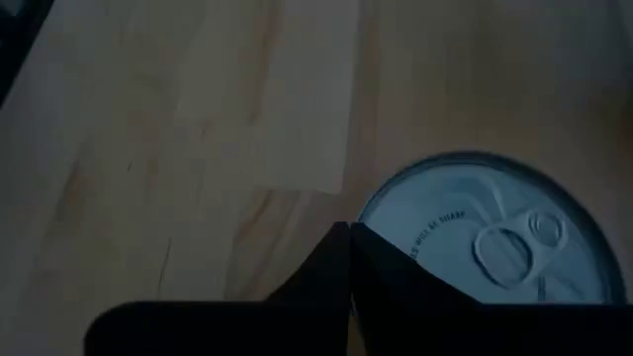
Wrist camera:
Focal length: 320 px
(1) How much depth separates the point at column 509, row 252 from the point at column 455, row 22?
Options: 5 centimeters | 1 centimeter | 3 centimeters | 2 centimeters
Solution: 5 centimeters
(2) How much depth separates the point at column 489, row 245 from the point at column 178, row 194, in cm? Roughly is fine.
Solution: 3 centimeters
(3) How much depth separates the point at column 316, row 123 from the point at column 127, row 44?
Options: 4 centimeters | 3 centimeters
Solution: 3 centimeters
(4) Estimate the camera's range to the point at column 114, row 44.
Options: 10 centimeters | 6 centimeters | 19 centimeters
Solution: 19 centimeters
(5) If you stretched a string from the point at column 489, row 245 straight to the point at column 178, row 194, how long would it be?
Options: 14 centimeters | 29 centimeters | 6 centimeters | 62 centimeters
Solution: 14 centimeters
